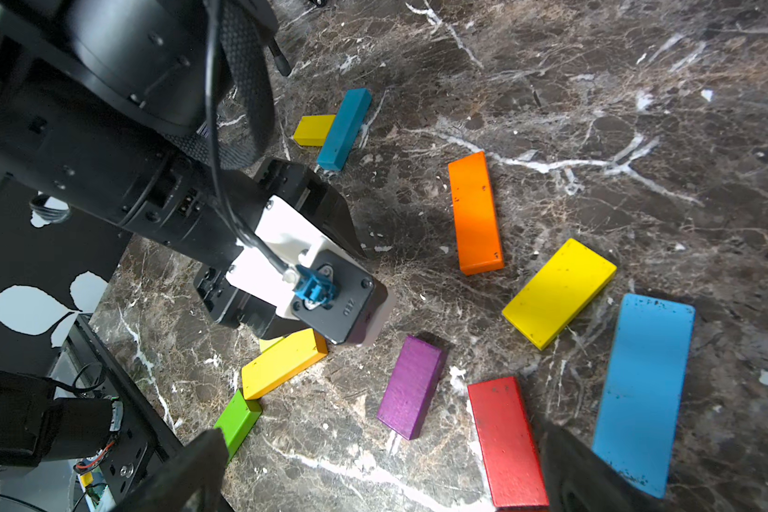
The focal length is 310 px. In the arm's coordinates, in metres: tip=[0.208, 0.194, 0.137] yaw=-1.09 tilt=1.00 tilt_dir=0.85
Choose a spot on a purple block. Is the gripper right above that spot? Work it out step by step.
Purple block: at (411, 384)
Where the gripper would land: (475, 435)
Error right in the image ≈ -0.039 m
Error up in the image ≈ 0.028 m
Image right, in the arm's axes = (cos(yaw), sin(yaw)) = (cos(-1.09), sin(-1.09)) = (0.462, -0.887)
Image up, in the arm's axes = (-sin(yaw), cos(yaw)) = (0.887, 0.462)
Move = error right × image right + error up × image up = -0.039 × (0.462, -0.887) + 0.028 × (0.887, 0.462) = (0.007, 0.048) m
Goal = tip + move = (0.208, 0.194) + (0.007, 0.048) = (0.215, 0.242) m
Length of the move = √(0.007² + 0.048²) = 0.049 m
Lined up (within 0.02 m)? 0.049 ≥ 0.02, so no
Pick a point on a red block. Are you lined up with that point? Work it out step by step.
Red block: at (498, 406)
Where the gripper would land: (475, 435)
Error right in the image ≈ 0.015 m
Error up in the image ≈ 0.014 m
Image right, in the arm's axes = (cos(yaw), sin(yaw)) = (cos(-1.09), sin(-1.09)) = (0.462, -0.887)
Image up, in the arm's axes = (-sin(yaw), cos(yaw)) = (0.887, 0.462)
Move = error right × image right + error up × image up = 0.015 × (0.462, -0.887) + 0.014 × (0.887, 0.462) = (0.019, -0.007) m
Goal = tip + move = (0.208, 0.194) + (0.019, -0.007) = (0.227, 0.187) m
Length of the move = √(0.019² + (-0.007)²) = 0.02025 m
Lined up (within 0.02 m)? 0.02025 ≥ 0.02, so no
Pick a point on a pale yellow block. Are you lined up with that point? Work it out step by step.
Pale yellow block: at (575, 274)
Where the gripper would land: (475, 435)
Error right in the image ≈ 0.070 m
Error up in the image ≈ 0.081 m
Image right, in the arm's axes = (cos(yaw), sin(yaw)) = (cos(-1.09), sin(-1.09)) = (0.462, -0.887)
Image up, in the arm's axes = (-sin(yaw), cos(yaw)) = (0.887, 0.462)
Move = error right × image right + error up × image up = 0.070 × (0.462, -0.887) + 0.081 × (0.887, 0.462) = (0.104, -0.025) m
Goal = tip + move = (0.208, 0.194) + (0.104, -0.025) = (0.312, 0.169) m
Length of the move = √(0.104² + (-0.025)²) = 0.107 m
Lined up (within 0.02 m)? 0.107 ≥ 0.02, so no
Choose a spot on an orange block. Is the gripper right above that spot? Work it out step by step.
Orange block: at (479, 250)
Where the gripper would land: (475, 435)
Error right in the image ≈ 0.017 m
Error up in the image ≈ 0.108 m
Image right, in the arm's axes = (cos(yaw), sin(yaw)) = (cos(-1.09), sin(-1.09)) = (0.462, -0.887)
Image up, in the arm's axes = (-sin(yaw), cos(yaw)) = (0.887, 0.462)
Move = error right × image right + error up × image up = 0.017 × (0.462, -0.887) + 0.108 × (0.887, 0.462) = (0.104, 0.035) m
Goal = tip + move = (0.208, 0.194) + (0.104, 0.035) = (0.312, 0.229) m
Length of the move = √(0.104² + 0.035²) = 0.110 m
Lined up (within 0.02 m)? 0.110 ≥ 0.02, so no
